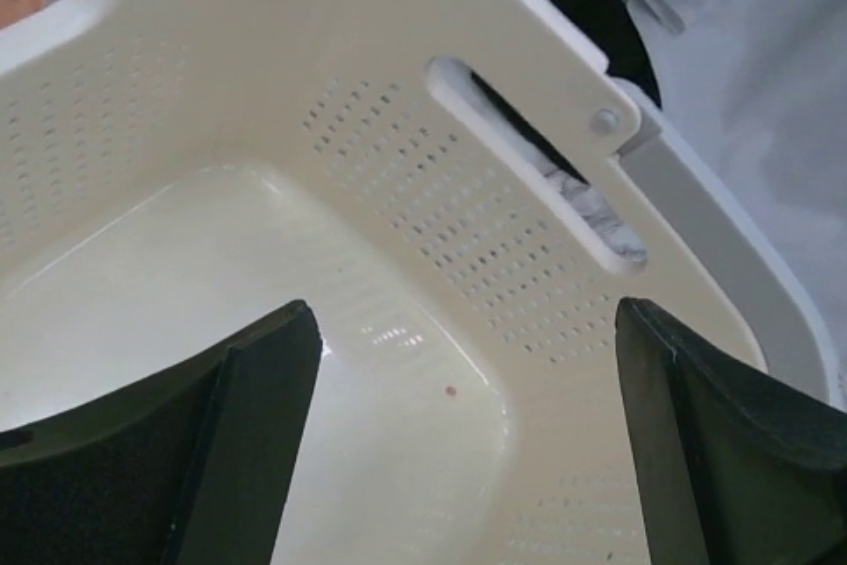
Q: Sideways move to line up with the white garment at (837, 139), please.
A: Right by 24.9 cm
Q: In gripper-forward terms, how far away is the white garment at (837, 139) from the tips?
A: 27.6 cm
